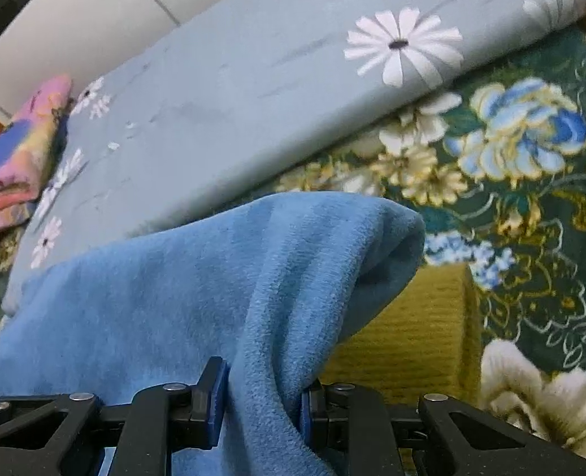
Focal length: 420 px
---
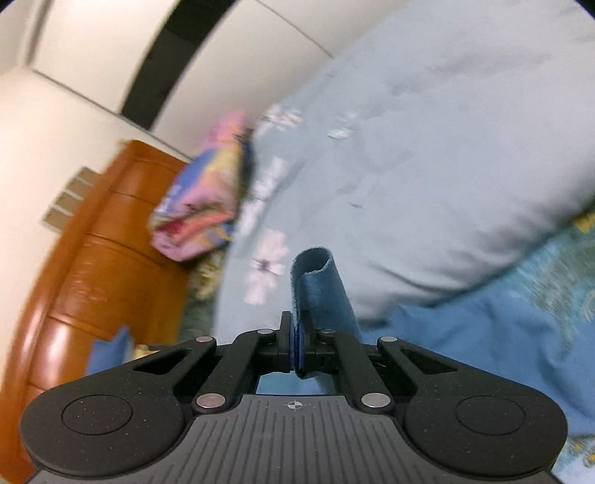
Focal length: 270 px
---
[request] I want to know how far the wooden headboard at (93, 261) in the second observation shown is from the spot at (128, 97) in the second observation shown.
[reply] 1141 mm
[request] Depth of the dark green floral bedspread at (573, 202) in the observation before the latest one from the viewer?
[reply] 400 mm
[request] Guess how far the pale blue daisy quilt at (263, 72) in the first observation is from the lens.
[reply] 819 mm
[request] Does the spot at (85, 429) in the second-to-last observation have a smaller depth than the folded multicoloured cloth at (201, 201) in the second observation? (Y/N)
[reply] Y
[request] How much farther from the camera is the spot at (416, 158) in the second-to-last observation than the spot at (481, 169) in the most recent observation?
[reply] 311 mm
